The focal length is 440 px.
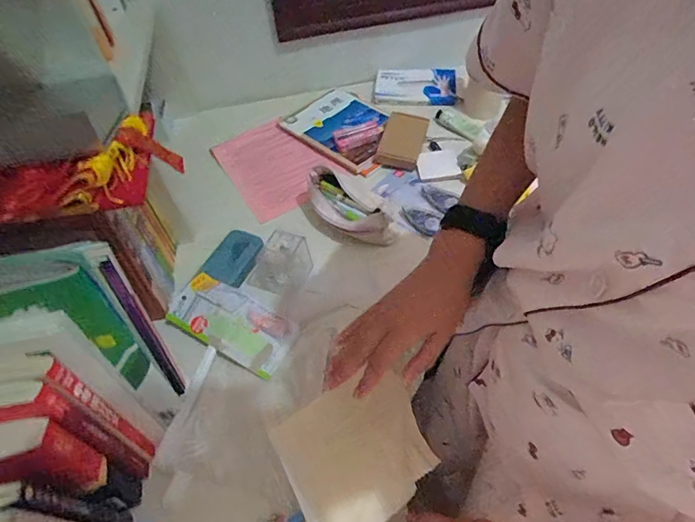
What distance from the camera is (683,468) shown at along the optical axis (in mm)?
225

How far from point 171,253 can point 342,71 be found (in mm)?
582

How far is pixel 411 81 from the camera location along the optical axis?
1.023 m

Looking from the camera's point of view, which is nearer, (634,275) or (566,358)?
(634,275)

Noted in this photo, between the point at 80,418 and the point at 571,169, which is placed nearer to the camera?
the point at 571,169

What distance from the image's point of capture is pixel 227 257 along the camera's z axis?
734mm

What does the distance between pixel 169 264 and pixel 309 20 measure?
0.593 meters

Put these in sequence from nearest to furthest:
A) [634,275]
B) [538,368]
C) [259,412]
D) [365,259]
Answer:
[634,275] → [538,368] → [259,412] → [365,259]

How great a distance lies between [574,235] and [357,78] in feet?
3.010

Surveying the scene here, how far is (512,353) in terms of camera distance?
1.362ft

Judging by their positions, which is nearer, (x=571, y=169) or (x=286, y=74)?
(x=571, y=169)

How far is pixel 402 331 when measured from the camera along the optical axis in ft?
1.395

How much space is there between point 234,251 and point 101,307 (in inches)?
12.20

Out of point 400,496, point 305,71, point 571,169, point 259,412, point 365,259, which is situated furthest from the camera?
point 305,71

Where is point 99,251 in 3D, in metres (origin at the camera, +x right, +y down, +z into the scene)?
(-0.259, -0.010, 0.457)

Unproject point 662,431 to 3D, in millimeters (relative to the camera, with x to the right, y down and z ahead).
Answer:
(163, 88, 226)

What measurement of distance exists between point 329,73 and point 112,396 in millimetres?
826

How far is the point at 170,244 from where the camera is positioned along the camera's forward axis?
0.773 meters

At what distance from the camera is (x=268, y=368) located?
2.104ft

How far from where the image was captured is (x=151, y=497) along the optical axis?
53.3 centimetres

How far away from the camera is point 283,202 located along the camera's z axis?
2.831ft

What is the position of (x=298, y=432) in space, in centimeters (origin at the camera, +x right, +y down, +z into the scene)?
(-5.0, 17.8, 45.4)

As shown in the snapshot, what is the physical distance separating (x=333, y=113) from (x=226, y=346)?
59.8 cm
